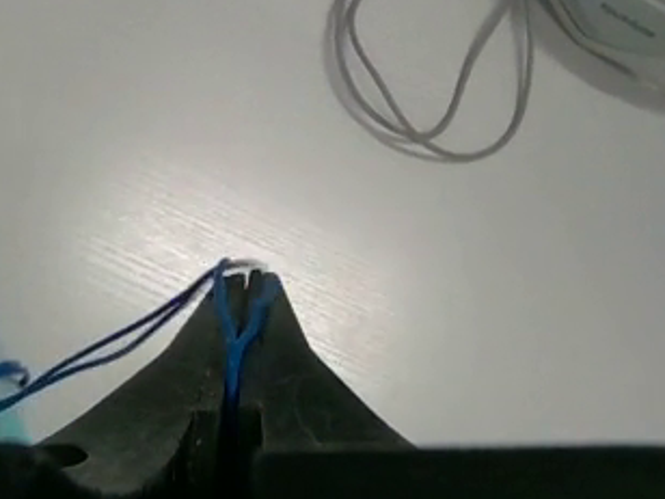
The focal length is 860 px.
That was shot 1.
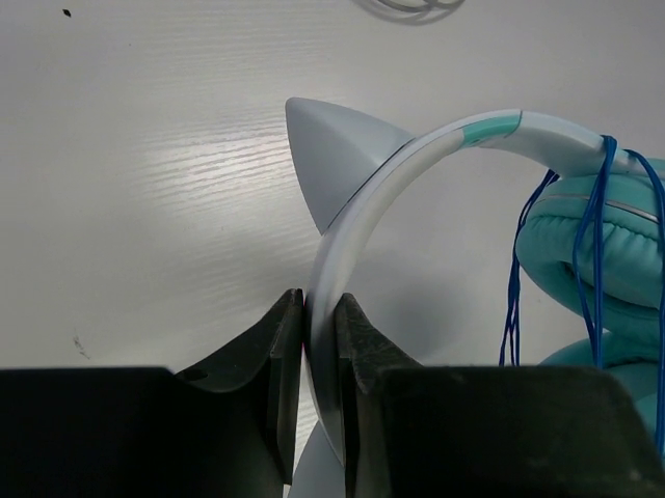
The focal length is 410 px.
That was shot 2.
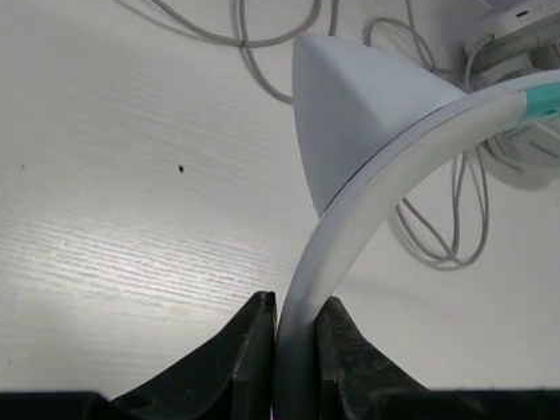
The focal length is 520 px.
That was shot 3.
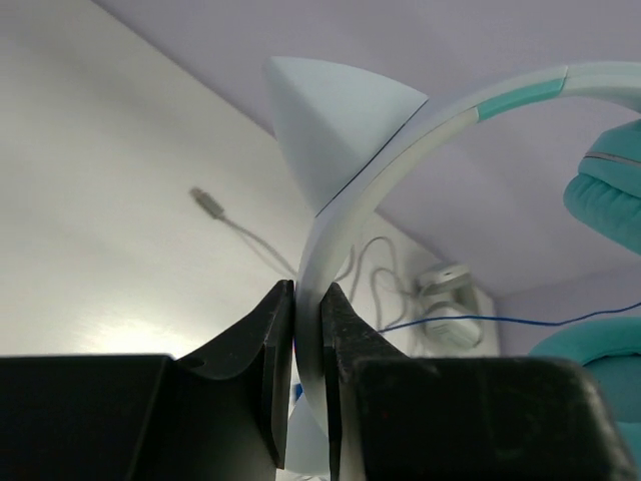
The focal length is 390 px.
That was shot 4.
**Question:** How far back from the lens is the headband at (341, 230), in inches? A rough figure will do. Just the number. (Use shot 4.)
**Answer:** 4

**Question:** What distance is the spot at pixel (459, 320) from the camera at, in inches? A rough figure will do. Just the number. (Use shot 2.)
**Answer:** 12

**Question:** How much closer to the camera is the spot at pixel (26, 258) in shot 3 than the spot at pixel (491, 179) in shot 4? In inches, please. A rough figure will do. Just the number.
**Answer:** 16

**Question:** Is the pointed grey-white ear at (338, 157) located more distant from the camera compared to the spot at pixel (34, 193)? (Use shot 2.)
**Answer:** no

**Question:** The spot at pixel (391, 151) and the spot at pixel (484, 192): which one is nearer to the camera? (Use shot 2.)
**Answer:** spot at pixel (391, 151)

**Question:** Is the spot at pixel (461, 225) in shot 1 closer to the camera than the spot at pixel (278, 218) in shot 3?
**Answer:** no

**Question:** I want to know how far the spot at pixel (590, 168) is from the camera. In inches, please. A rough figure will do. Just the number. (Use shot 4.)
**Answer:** 5

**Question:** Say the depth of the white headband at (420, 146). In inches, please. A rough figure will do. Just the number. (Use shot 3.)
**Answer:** 5

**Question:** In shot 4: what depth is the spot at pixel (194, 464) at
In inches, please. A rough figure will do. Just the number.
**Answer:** 2

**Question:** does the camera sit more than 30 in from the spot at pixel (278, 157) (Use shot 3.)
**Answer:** no

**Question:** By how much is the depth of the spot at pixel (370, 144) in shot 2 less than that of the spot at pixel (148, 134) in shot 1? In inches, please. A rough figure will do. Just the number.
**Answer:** 13

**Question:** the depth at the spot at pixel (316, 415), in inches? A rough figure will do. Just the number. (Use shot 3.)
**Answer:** 5

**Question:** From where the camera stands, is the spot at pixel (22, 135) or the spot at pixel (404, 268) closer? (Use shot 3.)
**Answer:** spot at pixel (22, 135)

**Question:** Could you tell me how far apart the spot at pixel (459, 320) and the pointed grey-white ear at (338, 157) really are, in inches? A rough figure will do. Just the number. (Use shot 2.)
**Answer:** 8

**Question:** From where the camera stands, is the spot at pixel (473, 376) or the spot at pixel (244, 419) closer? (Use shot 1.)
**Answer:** spot at pixel (244, 419)

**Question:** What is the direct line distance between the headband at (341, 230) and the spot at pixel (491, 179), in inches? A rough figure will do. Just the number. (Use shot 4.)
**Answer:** 26

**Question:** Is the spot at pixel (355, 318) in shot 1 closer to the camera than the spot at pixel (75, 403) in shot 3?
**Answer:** no

